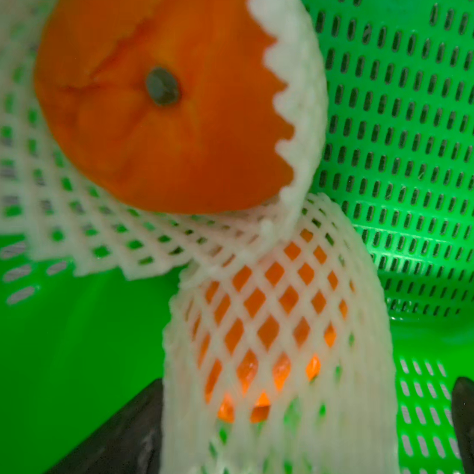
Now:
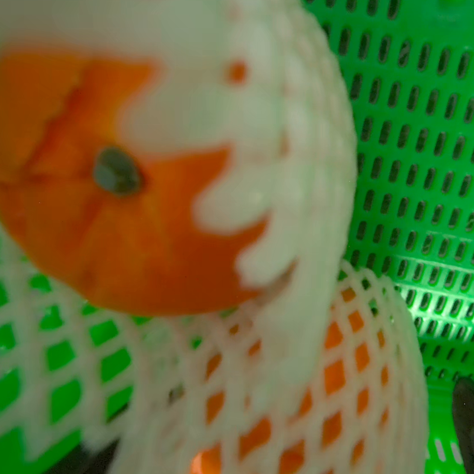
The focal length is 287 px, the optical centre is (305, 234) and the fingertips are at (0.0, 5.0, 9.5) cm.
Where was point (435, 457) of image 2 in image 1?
[401, 370]
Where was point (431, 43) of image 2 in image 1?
[386, 26]
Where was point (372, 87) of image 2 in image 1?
[343, 60]
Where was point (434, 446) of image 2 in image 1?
[399, 363]
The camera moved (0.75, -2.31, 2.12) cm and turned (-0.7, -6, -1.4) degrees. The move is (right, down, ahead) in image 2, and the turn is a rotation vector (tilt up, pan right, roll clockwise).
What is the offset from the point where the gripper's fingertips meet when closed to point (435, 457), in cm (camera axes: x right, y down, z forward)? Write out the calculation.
Match in image 1: (401, 370)
Lens distortion: small
With the camera's turn undone = (401, 370) rotated by (0.7, 6, 1.4) degrees = (432, 374)
Shift in y = 374 − 457 = -83 px
Pixels from centre = 374 − 234 = 140 px
Depth = (focal length × move down − pixels from centre × move ahead) / shift = (287 × (-2.31) − 140 × 2.12) / (-83) = (-662.97 − 296.8) / (-83) = -959.77 / (-83) = 11.6 cm
Right of the camera ≈ 5.2 cm
Down from the camera ≈ 8.4 cm
Offset = (right, down, depth) − fingertips = (5.2, 8.4, 11.6) − (0.0, 5.0, 9.5) = (5.2, 3.4, 2.1) cm
Is that point where the fingertips would close? no
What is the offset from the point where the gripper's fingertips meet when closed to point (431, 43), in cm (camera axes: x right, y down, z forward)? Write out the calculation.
Match in image 1: (386, 26)
Lens distortion: small, but non-square pixels can throw off triangulation
Depth by eye ≈ 8.9 cm
Right of the camera ≈ 3.9 cm
Down from the camera ≈ -5.5 cm
Offset = (right, down, depth) − fingertips = (3.9, -5.5, 8.9) − (0.0, 5.0, 9.5) = (3.9, -10.5, -0.6) cm
Is that point where the fingertips would close? no
